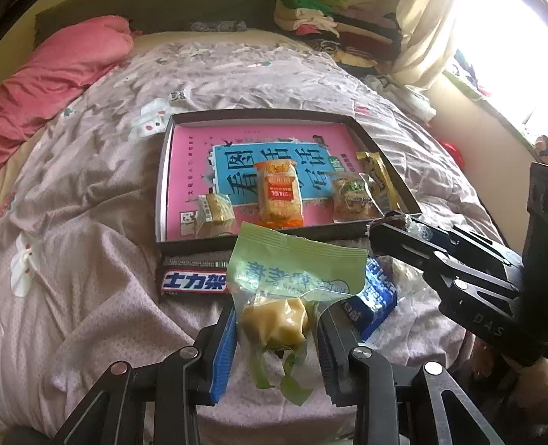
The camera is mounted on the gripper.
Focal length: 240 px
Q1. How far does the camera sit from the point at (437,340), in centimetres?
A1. 19.2 centimetres

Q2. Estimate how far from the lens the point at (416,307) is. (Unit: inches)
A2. 8.5 inches

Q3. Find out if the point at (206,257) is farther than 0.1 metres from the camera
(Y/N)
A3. Y

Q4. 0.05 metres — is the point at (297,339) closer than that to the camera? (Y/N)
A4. N

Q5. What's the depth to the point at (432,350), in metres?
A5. 0.185 metres

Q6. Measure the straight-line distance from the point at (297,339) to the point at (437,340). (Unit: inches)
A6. 8.2 inches

